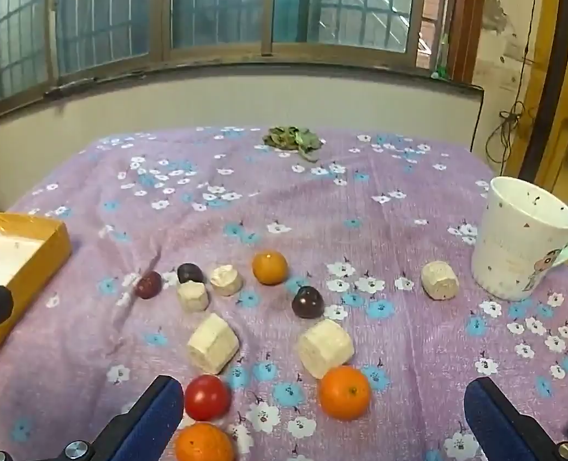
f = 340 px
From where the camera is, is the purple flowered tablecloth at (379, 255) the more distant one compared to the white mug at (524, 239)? yes
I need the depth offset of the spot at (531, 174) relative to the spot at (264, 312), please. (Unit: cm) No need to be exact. 86 cm.
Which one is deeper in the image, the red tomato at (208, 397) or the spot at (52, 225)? The farther one is the spot at (52, 225).
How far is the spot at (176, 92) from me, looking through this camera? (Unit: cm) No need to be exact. The camera is 128 cm from the spot at (176, 92).
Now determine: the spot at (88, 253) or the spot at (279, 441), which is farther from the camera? The spot at (88, 253).
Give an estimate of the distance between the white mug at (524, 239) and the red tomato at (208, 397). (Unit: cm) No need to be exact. Looks like 28 cm.
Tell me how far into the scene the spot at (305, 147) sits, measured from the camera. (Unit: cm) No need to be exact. Estimated at 59 cm.
